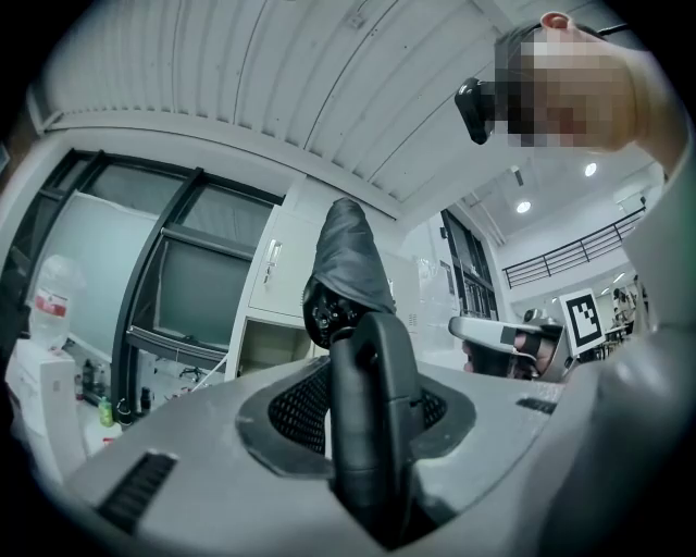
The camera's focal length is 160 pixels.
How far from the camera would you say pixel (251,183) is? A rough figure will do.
134 cm
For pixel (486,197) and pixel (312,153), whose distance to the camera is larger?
pixel (486,197)
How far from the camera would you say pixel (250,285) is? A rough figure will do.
52 cm
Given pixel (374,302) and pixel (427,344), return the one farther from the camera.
pixel (427,344)
